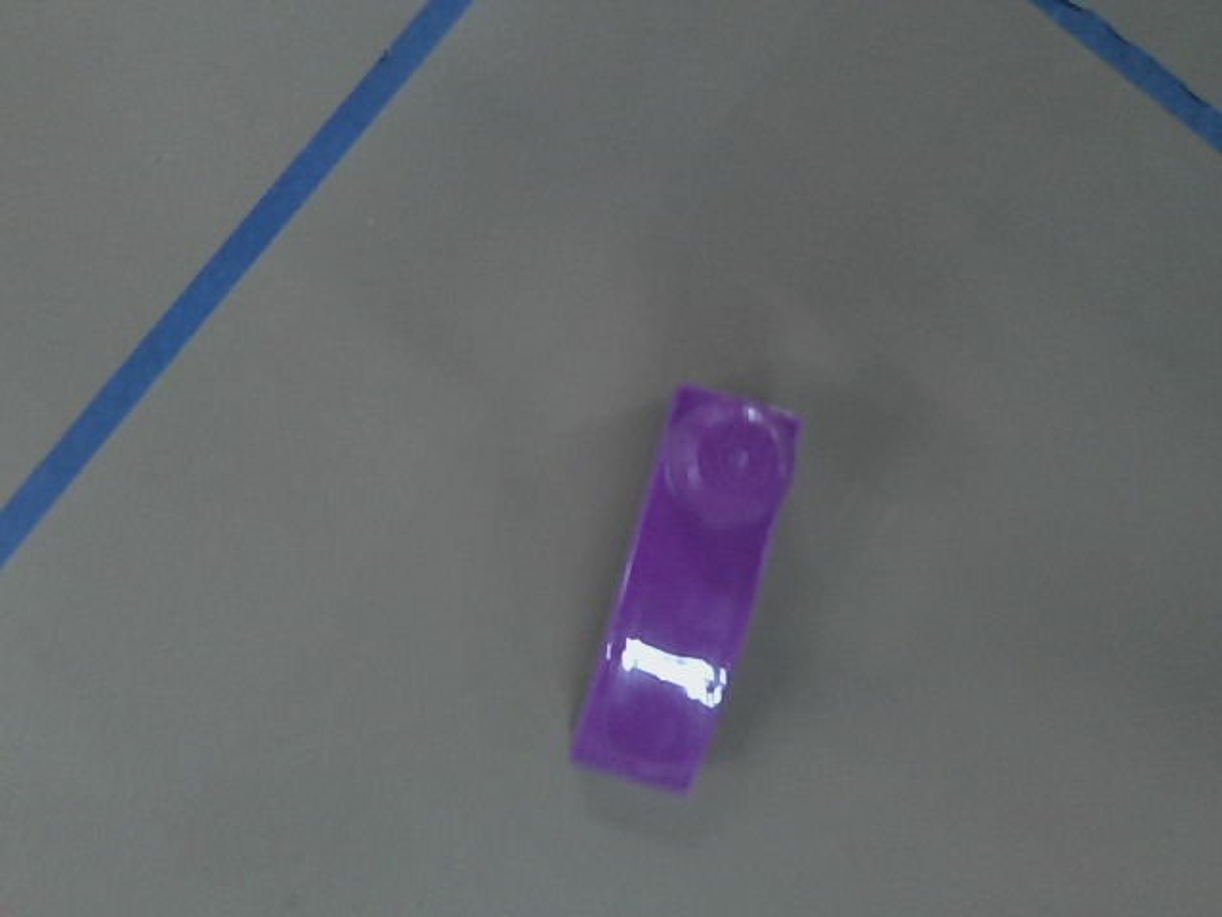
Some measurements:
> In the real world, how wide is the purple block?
approximately 32 mm
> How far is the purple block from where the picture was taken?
approximately 206 mm
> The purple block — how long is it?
approximately 97 mm
